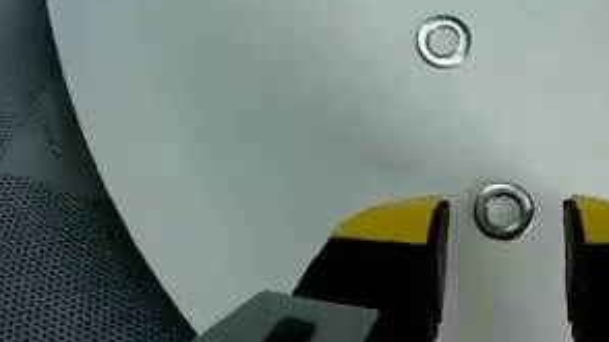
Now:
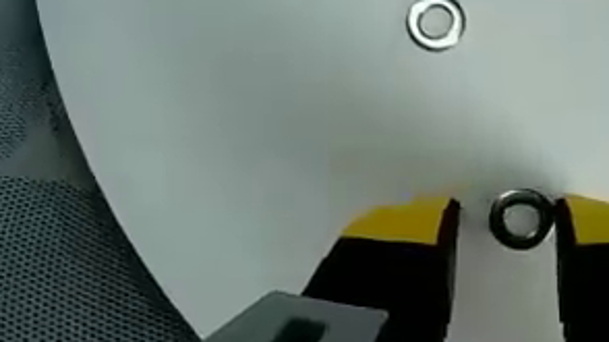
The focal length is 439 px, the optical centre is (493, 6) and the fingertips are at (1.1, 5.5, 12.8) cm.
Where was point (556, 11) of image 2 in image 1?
[555, 34]
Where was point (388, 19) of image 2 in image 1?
[398, 38]
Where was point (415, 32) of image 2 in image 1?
[423, 50]
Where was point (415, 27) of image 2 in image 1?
[424, 46]
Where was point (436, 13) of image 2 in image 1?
[443, 33]
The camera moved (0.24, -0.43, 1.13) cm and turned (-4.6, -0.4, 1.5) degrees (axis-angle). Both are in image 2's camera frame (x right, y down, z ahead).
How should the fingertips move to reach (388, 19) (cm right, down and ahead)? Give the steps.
Same point in image 1: (398, 38)
Lens distortion: small
With the camera's turn undone = (398, 38) rotated by (4.6, 0.4, -1.5) degrees = (402, 5)
Shift in x = 402 - 388 = 14 px
Pixels from centre = 402 - 493 = -91 px
Depth = (focal length × move right - pixels from centre × move ahead) / shift = (439 × 0.24 - (-91) × 1.13) / 14 = (105.36 - (-102.83)) / 14 = 208.19 / 14 = 14.9 cm
Right of the camera = (x - centre x) × depth / focal length = (388 - 493) × 14.9 / 439 = -3.6 cm
Down from the camera = (y - centre y) × depth / focal length = (19 - 6) × 14.9 / 439 = 0.4 cm
From the fingertips = (right, down, depth) - fingertips = (-3.6, 0.4, 14.9) - (1.1, 5.5, 12.8) = (-4.7, -5.1, 2.1) cm
Between the fingers? no
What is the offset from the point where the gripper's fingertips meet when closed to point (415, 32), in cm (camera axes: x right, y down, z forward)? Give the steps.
Same point in image 1: (423, 50)
Lens distortion: too large to triangulate
Depth by eye ≈ 14.0 cm
Right of the camera = (x - centre x) × depth / focal length = (415 - 493) × 14.0 / 439 = -2.5 cm
Down from the camera = (y - centre y) × depth / focal length = (32 - 6) × 14.0 / 439 = 0.8 cm
From the fingertips = (right, down, depth) - fingertips = (-2.5, 0.8, 14.0) - (1.1, 5.5, 12.8) = (-3.6, -4.7, 1.2) cm
Between the fingers? no
